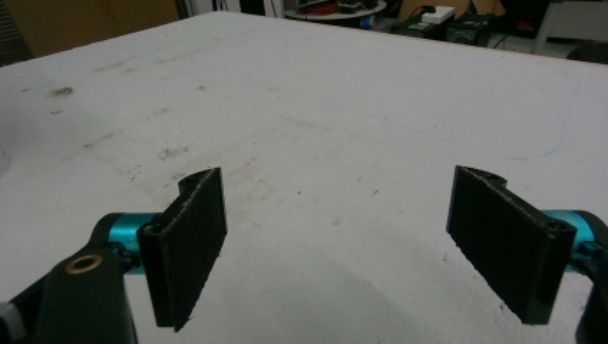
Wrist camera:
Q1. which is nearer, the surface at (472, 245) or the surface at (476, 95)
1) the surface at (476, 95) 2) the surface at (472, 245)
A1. 2

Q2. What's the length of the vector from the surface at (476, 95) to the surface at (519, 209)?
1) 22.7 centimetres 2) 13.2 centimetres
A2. 1

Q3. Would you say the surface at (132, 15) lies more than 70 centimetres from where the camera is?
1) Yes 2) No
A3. 1

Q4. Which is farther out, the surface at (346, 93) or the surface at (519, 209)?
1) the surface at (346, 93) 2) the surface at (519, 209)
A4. 1

